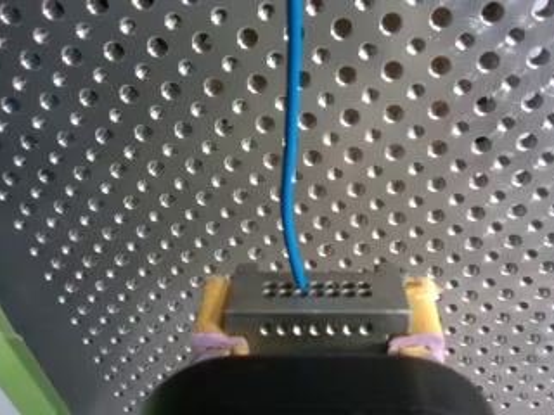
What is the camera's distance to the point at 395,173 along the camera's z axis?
0.26m

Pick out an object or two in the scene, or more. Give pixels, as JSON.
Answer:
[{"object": "thin blue cable", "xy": [291, 130]}]

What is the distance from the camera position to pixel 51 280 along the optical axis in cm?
33.0

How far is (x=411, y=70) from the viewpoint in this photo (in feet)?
0.73

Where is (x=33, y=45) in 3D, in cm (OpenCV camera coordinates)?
(-10.6, -7.1, 24.0)

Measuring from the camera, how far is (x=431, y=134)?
240 mm

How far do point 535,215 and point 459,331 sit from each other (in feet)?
0.31

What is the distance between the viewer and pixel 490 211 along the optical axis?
26.1cm

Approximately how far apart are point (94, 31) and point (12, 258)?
15.9 cm

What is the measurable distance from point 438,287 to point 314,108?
5.20 inches

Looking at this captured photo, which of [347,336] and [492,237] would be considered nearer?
[347,336]

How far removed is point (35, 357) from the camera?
37.9 centimetres

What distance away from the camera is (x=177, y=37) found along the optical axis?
0.23 m

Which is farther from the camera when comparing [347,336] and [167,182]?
[167,182]

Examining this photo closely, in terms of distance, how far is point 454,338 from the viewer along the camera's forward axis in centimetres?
31.9

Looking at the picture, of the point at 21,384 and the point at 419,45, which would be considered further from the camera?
the point at 21,384

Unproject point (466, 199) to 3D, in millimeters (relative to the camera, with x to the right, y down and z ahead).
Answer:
(96, -4, 258)

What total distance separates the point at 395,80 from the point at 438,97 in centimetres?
2.1
